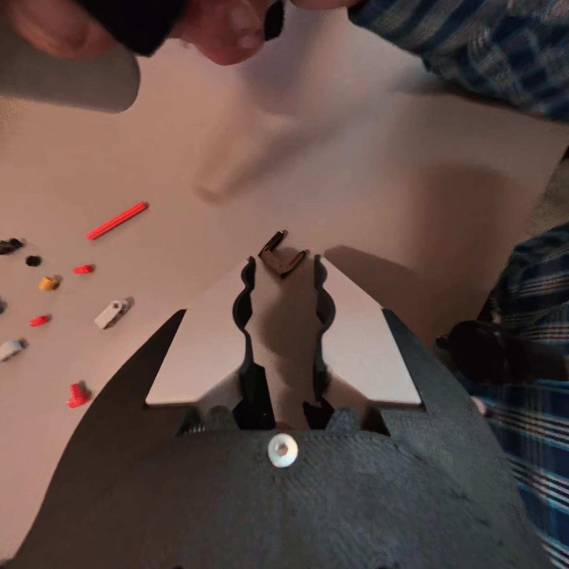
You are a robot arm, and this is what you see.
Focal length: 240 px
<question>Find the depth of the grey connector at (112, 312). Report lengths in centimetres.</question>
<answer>16.1 cm</answer>
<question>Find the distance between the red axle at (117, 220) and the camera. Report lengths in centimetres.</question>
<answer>16.9 cm</answer>
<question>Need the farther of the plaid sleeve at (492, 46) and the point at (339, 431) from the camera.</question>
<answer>The plaid sleeve at (492, 46)</answer>
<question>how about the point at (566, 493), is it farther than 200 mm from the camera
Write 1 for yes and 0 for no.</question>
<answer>0</answer>
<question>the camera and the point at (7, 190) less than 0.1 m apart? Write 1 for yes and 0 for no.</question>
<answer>0</answer>
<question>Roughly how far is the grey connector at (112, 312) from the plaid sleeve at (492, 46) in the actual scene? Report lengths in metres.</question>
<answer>0.261 m</answer>
